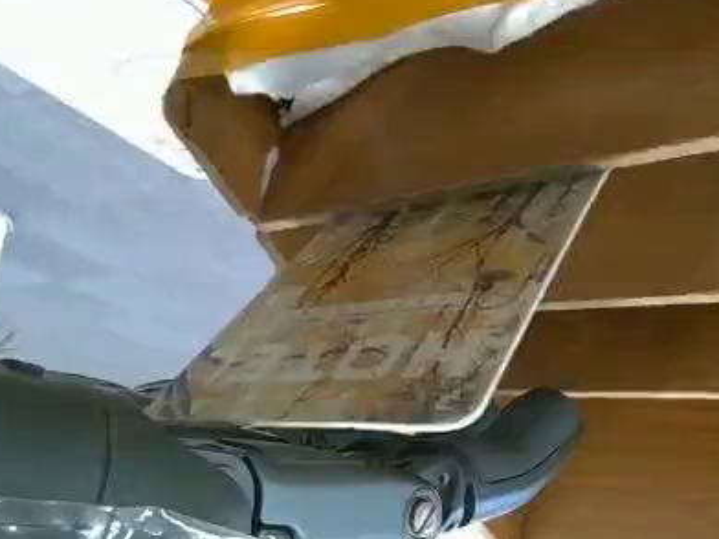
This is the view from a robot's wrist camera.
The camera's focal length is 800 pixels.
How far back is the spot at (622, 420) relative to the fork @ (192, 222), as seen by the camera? no fork visible
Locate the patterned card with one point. (398, 301)
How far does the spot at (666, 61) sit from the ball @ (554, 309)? not found
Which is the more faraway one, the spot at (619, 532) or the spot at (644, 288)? the spot at (619, 532)
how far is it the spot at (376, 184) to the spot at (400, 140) 0.4 inches
